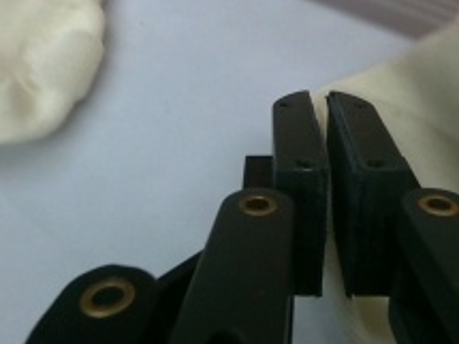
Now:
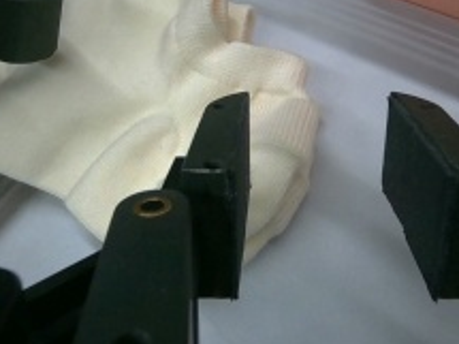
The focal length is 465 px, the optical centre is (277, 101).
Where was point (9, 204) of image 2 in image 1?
out of view
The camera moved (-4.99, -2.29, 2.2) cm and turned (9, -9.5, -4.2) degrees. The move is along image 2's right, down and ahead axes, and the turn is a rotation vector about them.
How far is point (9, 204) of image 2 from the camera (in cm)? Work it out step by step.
Same point in image 1: out of view, so can't triangulate
Estimated depth ≈ 15.2 cm
